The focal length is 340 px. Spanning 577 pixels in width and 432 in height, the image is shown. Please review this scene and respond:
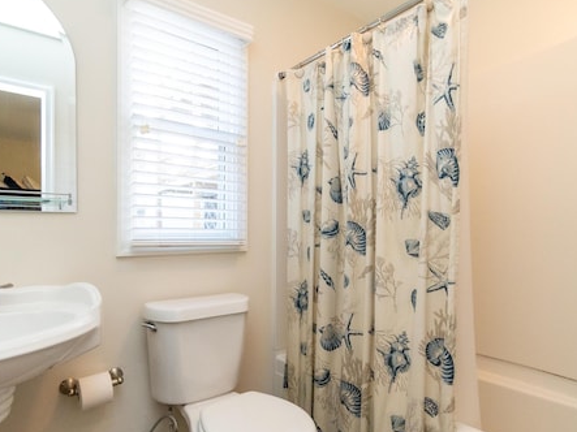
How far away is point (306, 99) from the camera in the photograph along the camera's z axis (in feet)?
5.32

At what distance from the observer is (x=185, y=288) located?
1.45m

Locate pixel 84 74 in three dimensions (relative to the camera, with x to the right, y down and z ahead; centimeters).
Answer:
(-76, -52, 125)

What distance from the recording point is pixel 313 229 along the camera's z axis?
5.03 feet

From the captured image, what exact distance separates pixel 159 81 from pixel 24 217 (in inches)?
29.0

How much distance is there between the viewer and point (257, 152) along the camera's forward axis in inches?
67.6

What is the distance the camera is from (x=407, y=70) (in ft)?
4.02

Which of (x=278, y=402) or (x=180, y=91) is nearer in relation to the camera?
(x=278, y=402)

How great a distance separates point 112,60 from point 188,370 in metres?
1.23

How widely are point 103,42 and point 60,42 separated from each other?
15 cm

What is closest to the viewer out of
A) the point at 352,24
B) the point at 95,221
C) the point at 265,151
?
the point at 95,221

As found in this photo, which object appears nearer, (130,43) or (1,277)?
(1,277)

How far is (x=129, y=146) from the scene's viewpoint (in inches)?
52.1

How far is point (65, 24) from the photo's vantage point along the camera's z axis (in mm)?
1218

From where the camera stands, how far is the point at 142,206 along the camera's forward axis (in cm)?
134

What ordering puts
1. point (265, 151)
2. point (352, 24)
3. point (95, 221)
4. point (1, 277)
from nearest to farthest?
point (1, 277) < point (95, 221) < point (265, 151) < point (352, 24)

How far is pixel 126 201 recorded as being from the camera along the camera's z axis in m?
1.31

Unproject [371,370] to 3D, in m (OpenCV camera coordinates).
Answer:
(0.32, 0.61, 1.30)

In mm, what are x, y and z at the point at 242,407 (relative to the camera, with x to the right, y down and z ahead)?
(-164, 685, 1147)

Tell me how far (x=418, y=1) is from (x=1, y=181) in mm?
1516

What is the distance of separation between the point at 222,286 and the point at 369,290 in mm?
680

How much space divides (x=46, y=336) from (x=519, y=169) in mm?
1854
